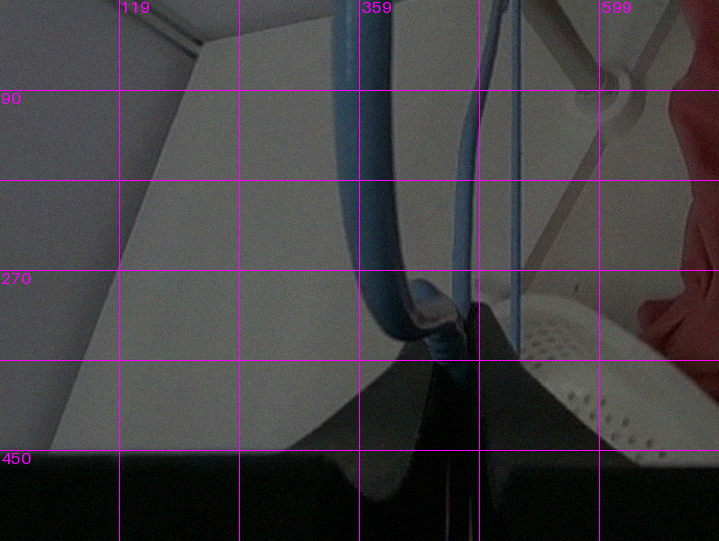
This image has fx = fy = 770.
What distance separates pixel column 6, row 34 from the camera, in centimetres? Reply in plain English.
Estimated at 89.8 centimeters.

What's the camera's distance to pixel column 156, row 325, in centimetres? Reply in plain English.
Approximately 87.9 centimeters.

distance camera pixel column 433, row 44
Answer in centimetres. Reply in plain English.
Depth: 75.5 centimeters.

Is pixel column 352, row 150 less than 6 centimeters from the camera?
no

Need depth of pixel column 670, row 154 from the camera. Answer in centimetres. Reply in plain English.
The depth is 54.2 centimeters.

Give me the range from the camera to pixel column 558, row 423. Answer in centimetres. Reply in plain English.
Estimated at 8.9 centimeters.

